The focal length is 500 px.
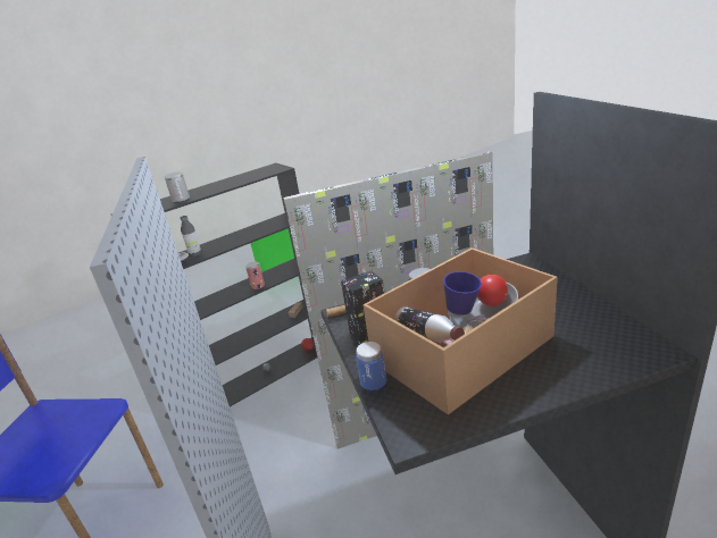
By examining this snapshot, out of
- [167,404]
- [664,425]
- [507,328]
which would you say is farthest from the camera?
[664,425]

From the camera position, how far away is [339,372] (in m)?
1.97

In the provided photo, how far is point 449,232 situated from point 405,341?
0.85 m

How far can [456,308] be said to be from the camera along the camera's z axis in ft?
3.88

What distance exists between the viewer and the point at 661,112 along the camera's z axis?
105.1cm

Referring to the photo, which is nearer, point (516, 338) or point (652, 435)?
point (516, 338)

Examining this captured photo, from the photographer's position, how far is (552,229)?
1506 mm

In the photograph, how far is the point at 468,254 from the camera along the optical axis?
135.1cm

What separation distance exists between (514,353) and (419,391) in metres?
0.24

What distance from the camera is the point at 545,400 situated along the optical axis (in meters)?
1.06

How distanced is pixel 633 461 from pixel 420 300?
2.578 feet

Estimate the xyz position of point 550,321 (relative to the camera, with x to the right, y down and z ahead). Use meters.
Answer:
(0.468, 0.129, 1.213)

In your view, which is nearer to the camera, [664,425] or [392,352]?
[392,352]

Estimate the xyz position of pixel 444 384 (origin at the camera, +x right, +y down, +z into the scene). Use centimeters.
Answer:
(17.8, 23.7, 102.4)

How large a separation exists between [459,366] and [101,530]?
171.0cm

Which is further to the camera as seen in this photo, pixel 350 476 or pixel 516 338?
pixel 350 476

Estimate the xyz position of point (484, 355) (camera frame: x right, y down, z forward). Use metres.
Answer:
(0.273, 0.188, 1.078)

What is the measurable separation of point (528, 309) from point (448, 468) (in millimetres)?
1093

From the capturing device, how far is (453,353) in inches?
39.58

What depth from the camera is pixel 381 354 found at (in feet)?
3.71

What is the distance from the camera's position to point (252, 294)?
2353 mm

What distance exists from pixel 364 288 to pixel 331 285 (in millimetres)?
547

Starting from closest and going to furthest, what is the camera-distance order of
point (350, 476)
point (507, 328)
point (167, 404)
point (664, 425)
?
point (167, 404), point (507, 328), point (664, 425), point (350, 476)
